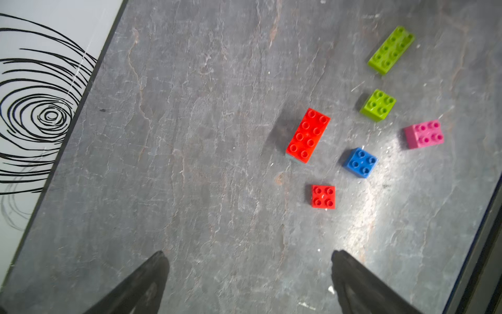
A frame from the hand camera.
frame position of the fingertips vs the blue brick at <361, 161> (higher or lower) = lower
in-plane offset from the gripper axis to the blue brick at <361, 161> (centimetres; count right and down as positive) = 16.3, 3.2
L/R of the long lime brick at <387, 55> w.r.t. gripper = right
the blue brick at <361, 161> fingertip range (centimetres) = 23.3
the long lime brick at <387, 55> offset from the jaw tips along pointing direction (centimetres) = 24.4
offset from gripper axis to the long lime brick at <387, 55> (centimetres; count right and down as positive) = 21.2, -9.8
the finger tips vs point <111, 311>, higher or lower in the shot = higher
